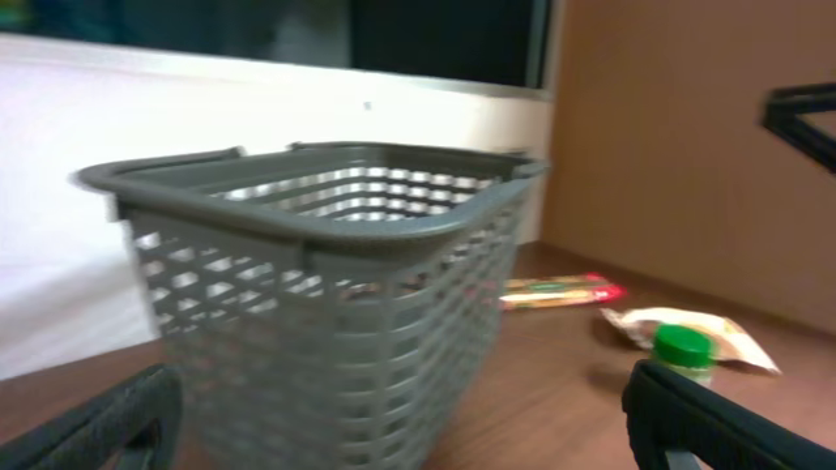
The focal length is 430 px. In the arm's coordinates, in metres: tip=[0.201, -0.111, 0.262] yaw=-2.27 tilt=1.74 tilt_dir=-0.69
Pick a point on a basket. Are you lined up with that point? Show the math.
Basket: pixel (323, 250)
Going straight down, the gripper lands: below the image
Offset right in the image ≈ -0.047 m
Offset up in the image ≈ 0.125 m
Image right, in the arm's axes = (cos(yaw), sin(yaw)) = (cos(-2.27), sin(-2.27)) = (-0.644, -0.765)
Image up, in the arm's axes = (-sin(yaw), cos(yaw)) = (0.765, -0.644)
Move = offset right * image right + offset up * image up = -0.047 * (-0.644, -0.765) + 0.125 * (0.765, -0.644) = (0.126, -0.045) m
Target = tip + move = (0.201, -0.111) + (0.126, -0.045) = (0.327, -0.156) m
Length of the move = sqrt(0.126^2 + (-0.045)^2) = 0.134 m
Lined up (within 0.02 m)? 0.134 >= 0.02, so no
